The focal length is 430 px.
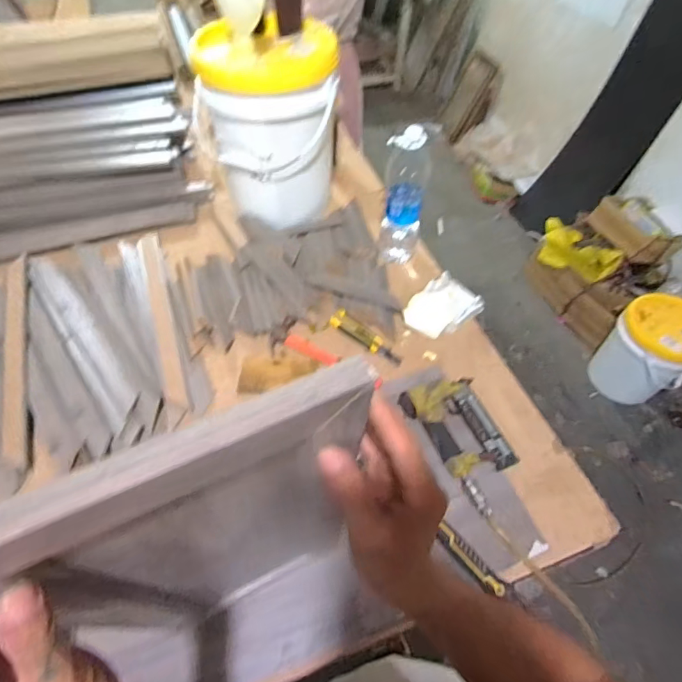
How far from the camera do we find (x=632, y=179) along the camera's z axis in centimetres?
214.6

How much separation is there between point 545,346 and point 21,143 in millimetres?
2027

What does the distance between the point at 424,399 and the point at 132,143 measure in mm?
979

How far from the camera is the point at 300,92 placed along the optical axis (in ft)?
2.845

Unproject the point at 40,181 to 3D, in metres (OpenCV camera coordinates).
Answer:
(-0.723, -0.385, 1.038)

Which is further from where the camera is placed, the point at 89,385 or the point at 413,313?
the point at 413,313

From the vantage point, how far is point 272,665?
23.20 inches

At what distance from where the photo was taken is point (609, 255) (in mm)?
1838

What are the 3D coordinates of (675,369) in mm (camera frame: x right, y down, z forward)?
(1250, 108, 1610)

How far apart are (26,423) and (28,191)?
0.600 m

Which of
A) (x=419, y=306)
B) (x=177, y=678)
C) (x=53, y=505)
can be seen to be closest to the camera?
(x=53, y=505)

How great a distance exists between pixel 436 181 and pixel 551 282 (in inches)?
33.63

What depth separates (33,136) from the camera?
3.558 ft

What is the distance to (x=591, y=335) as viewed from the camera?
191.6cm

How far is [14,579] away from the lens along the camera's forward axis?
0.693 ft

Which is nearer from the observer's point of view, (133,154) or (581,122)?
(133,154)

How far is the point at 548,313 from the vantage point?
2.048m

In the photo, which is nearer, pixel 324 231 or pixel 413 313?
pixel 413 313

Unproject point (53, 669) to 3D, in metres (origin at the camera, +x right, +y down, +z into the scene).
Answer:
(-0.145, 0.165, 0.217)

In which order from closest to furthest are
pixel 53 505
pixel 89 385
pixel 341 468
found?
1. pixel 53 505
2. pixel 341 468
3. pixel 89 385

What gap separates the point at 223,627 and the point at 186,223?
883mm

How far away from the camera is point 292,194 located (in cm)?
100.8

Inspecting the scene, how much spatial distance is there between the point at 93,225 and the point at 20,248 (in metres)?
0.159
